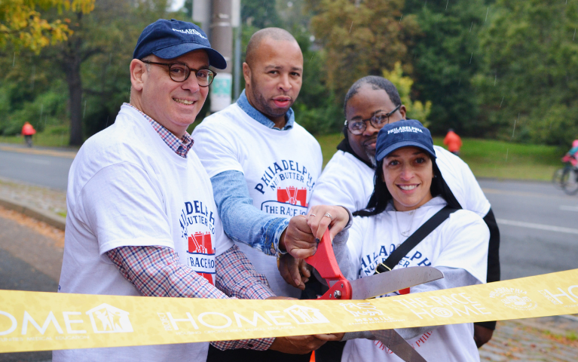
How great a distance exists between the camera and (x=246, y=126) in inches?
103

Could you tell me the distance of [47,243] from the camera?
7.46 metres

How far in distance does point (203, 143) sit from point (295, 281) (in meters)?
0.79

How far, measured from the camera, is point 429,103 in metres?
29.0

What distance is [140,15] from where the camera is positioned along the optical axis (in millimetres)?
33375

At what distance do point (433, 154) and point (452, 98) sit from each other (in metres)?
38.8

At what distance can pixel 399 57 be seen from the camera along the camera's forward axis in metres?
34.5

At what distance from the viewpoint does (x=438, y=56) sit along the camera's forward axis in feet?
127

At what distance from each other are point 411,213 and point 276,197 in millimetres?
633

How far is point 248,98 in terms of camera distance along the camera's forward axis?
8.89ft

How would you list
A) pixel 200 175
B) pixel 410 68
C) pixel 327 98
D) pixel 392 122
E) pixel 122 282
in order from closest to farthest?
pixel 122 282
pixel 200 175
pixel 392 122
pixel 410 68
pixel 327 98

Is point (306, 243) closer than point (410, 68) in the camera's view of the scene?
Yes

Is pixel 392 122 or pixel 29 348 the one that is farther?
pixel 392 122

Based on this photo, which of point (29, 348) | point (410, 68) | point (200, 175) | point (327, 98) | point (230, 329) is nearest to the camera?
point (29, 348)

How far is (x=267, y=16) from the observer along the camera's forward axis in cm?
5509

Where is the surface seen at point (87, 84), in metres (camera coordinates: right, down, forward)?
(-15.45, -7.35, 39.47)

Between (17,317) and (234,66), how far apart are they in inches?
795

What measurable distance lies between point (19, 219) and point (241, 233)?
8.48 m

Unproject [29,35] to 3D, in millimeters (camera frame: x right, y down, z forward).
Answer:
(-2835, -1586, 5641)

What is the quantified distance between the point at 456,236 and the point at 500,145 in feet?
120

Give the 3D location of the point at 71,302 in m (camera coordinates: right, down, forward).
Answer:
(-0.56, 0.31, 1.34)

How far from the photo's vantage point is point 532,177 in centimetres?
2306

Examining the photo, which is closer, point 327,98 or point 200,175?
point 200,175
